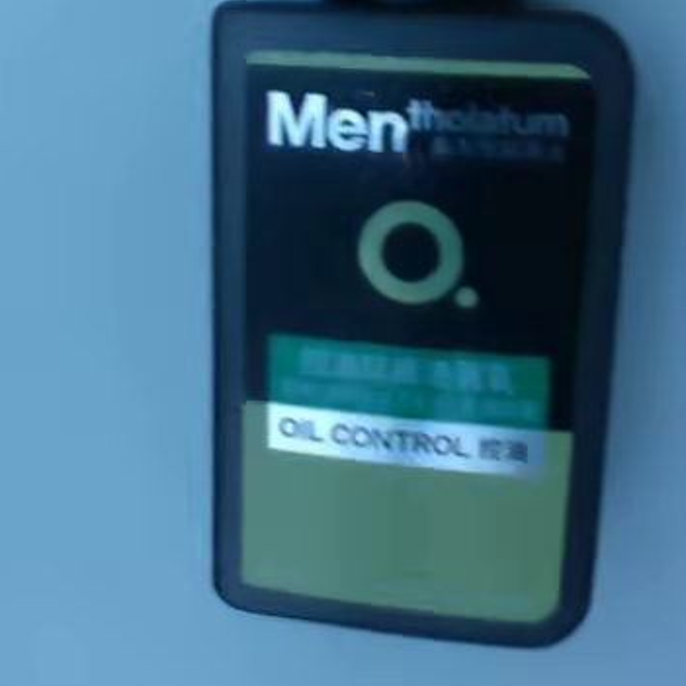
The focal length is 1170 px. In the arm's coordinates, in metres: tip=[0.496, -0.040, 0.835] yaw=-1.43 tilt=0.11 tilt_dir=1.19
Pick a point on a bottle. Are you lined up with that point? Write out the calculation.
Bottle: at (415, 317)
Spot straight below the gripper: (310, 346)
Gap right in the image ≈ 0.015 m
Gap up in the image ≈ 0.005 m
Image right, in the arm's axes = (cos(yaw), sin(yaw)) = (cos(-1.43), sin(-1.43)) = (0.140, -0.990)
Image up, in the arm's axes = (-sin(yaw), cos(yaw)) = (0.990, 0.140)
Move = gap right × image right + gap up × image up = 0.015 × (0.140, -0.990) + 0.005 × (0.990, 0.140) = (0.007, -0.014) m
New position = tip + move = (0.496, -0.040) + (0.007, -0.014) = (0.503, -0.054) m
Length of the move = √(0.007² + (-0.014)²) = 0.016 m
Lined up (within 0.02 m)? 0.016 < 0.02, so yes
